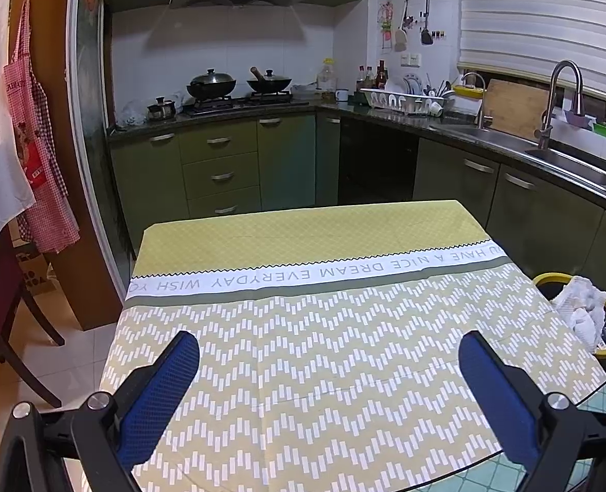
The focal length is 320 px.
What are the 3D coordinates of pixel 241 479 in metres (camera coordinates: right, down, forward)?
(-0.055, 0.191, 0.206)

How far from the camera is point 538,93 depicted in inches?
41.97

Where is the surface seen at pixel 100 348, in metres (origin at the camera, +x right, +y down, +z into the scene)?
(-0.932, 0.460, 1.175)

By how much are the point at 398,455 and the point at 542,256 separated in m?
0.94

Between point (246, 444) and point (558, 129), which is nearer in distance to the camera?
point (246, 444)

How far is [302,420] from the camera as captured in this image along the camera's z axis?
259mm

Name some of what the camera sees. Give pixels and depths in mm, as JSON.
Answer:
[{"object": "towel", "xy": [581, 304], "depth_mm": 377}, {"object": "table", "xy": [310, 338], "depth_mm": 349}]

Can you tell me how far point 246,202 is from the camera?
6.389 ft

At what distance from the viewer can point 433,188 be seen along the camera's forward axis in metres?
1.22

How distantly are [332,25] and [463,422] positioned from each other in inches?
106.97

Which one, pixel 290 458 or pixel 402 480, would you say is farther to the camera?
pixel 290 458

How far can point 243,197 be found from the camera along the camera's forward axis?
6.325ft

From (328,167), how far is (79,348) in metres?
1.73

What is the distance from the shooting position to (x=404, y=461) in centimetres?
21.3

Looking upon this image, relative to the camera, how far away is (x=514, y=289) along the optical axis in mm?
399

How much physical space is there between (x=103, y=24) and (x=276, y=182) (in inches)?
60.40

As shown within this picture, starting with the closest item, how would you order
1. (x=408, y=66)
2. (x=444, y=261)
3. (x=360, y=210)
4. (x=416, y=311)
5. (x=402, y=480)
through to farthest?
(x=402, y=480) → (x=416, y=311) → (x=444, y=261) → (x=360, y=210) → (x=408, y=66)

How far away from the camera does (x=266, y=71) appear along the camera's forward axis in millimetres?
1908
